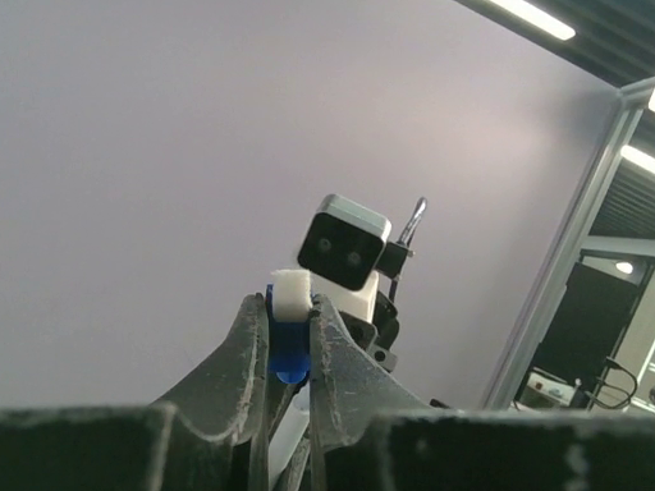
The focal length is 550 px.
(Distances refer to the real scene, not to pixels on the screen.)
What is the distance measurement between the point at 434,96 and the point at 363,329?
60.1 cm

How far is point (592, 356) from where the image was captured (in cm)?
97.1

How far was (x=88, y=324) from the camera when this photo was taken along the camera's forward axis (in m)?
0.746

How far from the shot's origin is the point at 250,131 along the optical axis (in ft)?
2.509

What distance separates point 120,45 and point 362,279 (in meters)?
0.595

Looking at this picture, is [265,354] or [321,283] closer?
[265,354]

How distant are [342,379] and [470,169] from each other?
775 mm

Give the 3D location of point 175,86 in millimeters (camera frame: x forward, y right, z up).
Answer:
(743, -209, 219)

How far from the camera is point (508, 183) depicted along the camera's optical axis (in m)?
0.836

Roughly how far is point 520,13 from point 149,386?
2.408 meters

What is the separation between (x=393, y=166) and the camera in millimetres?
804

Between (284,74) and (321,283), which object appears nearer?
(321,283)

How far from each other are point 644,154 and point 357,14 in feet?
11.698

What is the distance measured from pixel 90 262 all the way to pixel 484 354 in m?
0.594

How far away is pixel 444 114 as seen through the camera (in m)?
0.811

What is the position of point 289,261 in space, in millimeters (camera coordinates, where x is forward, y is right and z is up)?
(788, -55, -23)

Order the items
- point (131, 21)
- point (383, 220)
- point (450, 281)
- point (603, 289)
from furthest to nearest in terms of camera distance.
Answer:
point (603, 289)
point (450, 281)
point (131, 21)
point (383, 220)

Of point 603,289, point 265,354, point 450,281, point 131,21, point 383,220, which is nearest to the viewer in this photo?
point 265,354

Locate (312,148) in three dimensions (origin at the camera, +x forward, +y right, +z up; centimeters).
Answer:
(78.2, -2.2, 13.7)

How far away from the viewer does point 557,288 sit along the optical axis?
830 mm

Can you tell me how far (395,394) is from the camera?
0.278 feet

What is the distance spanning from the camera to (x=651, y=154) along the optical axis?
12.044ft

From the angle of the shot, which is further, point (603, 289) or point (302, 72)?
point (603, 289)
